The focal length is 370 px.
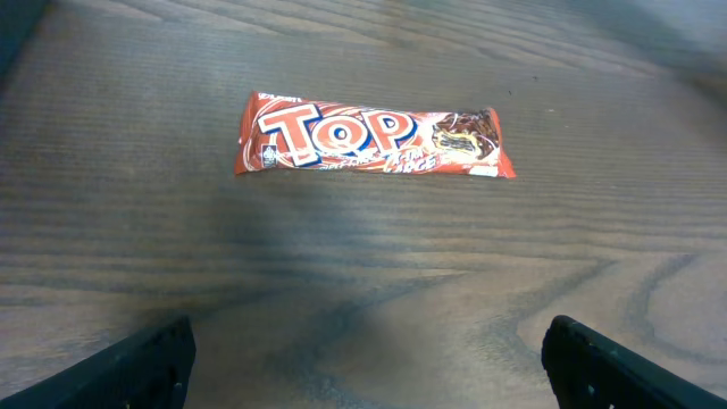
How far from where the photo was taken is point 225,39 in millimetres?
246

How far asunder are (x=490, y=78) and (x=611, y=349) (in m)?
0.267

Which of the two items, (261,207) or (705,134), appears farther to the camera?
(705,134)

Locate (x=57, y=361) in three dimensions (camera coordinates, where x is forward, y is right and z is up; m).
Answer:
(0.147, -0.124, -0.063)

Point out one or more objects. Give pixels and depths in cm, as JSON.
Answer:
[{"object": "candy bar", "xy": [369, 143], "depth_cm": 21.8}]

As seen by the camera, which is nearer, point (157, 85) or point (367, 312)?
point (367, 312)

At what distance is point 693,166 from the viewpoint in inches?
12.50

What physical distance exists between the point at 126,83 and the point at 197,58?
0.044 m

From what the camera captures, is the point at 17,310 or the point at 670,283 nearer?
the point at 17,310

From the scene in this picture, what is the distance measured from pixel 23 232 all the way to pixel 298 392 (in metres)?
0.143

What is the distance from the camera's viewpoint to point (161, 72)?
0.221m

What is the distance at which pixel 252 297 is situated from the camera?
17.8cm

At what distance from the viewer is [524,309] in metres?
0.213

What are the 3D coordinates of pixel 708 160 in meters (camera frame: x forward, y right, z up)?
(0.327, 0.307, 0.040)

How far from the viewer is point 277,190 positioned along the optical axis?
0.206m

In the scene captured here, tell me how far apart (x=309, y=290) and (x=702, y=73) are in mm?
485

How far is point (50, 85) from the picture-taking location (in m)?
0.198

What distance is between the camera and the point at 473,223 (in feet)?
0.759
